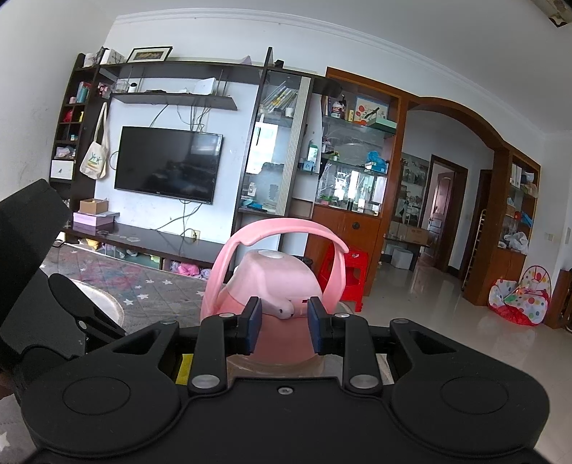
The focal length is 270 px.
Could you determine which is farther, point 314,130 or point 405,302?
point 405,302

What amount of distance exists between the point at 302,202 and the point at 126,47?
98.78 inches

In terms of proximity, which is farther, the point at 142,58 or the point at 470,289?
the point at 470,289

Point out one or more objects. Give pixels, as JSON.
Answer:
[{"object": "pink lid", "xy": [274, 282]}]

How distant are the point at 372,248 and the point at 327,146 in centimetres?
106.1

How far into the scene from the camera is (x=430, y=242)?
4.556m

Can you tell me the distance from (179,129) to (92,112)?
935 millimetres

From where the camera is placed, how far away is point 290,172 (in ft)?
6.499

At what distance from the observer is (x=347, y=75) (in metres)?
2.207

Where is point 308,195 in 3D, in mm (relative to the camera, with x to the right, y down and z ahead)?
(192, -315, 2316)

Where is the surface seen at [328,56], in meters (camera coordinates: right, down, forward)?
(0.402, -1.696, 2.183)

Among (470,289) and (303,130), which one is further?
(470,289)

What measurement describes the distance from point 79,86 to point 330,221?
284.6 cm

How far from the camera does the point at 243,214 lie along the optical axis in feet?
7.295

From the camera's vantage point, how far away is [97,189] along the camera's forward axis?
2223 mm

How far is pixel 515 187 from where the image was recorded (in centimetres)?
246.7

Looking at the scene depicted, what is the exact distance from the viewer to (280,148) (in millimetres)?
2053

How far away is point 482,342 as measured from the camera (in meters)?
1.791
